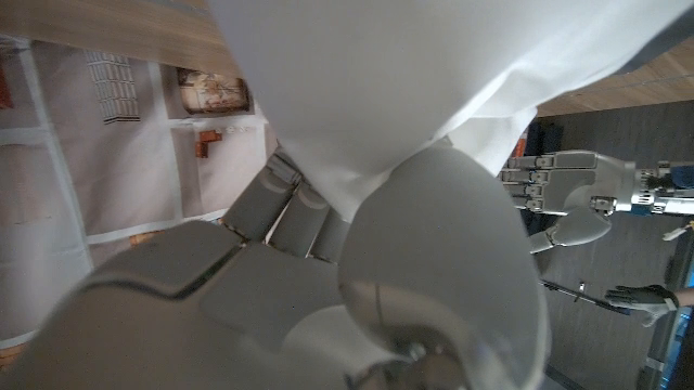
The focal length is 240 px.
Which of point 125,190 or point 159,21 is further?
point 125,190

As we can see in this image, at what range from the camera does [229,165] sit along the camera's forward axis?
55.9 cm

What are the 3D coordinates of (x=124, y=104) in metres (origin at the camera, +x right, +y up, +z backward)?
(-0.443, 0.179, -0.470)

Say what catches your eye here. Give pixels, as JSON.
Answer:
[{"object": "white cloth", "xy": [434, 76]}]

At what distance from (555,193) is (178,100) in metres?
0.703

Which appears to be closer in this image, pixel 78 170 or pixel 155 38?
pixel 155 38

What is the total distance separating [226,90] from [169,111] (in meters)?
0.118

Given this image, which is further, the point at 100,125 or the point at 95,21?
the point at 100,125

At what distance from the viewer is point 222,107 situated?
533 millimetres

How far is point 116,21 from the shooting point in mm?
322

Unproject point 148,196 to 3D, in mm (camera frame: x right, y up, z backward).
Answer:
(-434, 14, -515)

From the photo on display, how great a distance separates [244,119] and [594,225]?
645 mm

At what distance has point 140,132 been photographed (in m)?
0.488

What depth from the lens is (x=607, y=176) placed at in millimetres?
326

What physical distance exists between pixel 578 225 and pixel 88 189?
33.26 inches

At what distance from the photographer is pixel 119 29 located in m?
0.345

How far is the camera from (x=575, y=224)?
13.03 inches

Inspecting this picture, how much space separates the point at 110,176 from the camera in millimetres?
485
